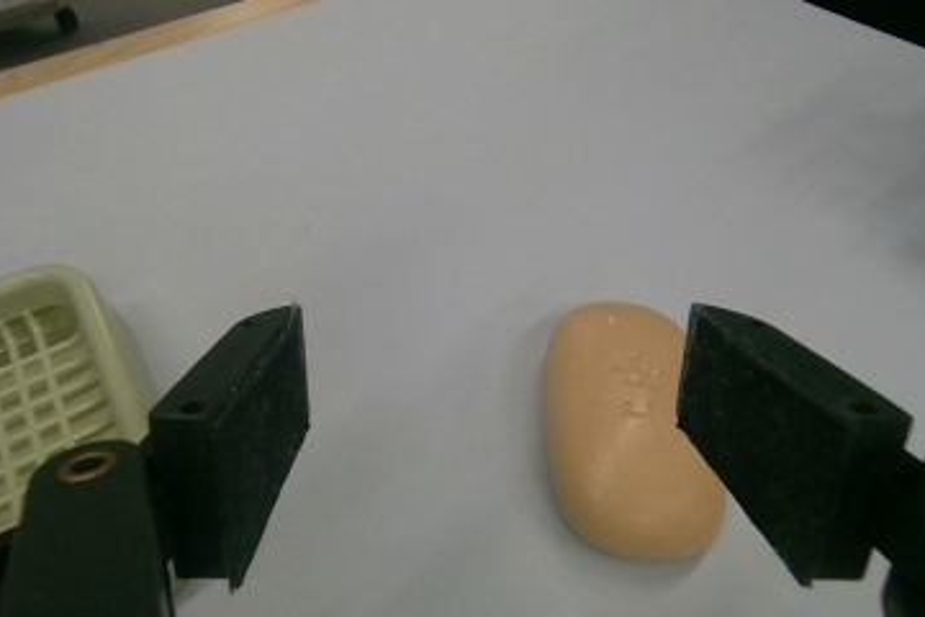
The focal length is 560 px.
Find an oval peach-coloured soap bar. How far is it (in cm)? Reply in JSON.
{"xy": [641, 492], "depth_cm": 16.5}
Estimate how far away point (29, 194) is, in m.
0.27
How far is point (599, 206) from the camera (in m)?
0.27
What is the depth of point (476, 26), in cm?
37.4
